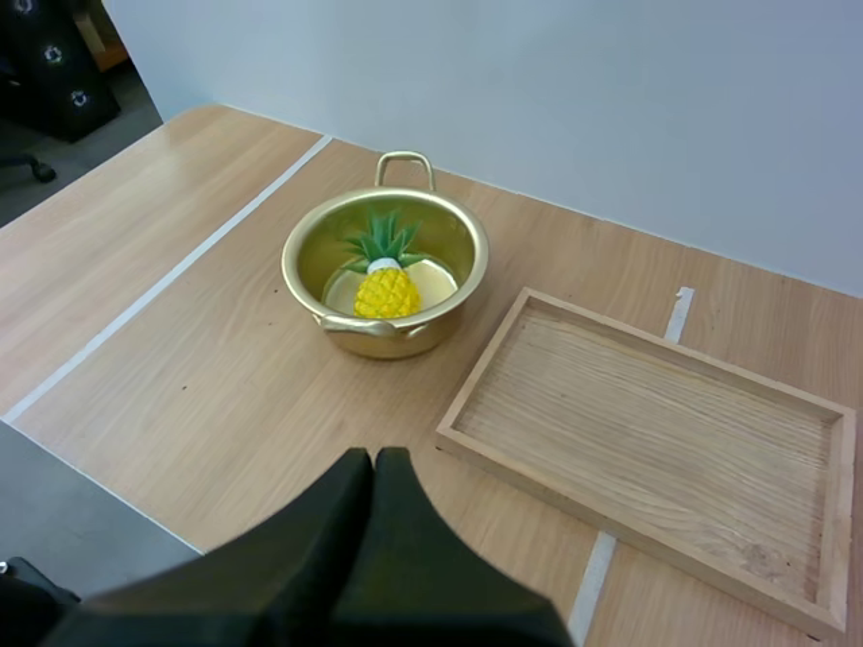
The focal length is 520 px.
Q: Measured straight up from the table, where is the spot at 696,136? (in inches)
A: 4 inches
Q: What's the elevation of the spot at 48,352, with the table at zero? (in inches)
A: 0 inches
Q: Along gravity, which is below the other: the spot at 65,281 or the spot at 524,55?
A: the spot at 65,281
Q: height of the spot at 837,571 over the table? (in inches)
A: 1 inch
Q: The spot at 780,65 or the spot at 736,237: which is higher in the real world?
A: the spot at 780,65
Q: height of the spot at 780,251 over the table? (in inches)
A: 1 inch
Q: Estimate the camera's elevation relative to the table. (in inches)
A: 14 inches
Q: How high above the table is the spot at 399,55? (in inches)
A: 5 inches
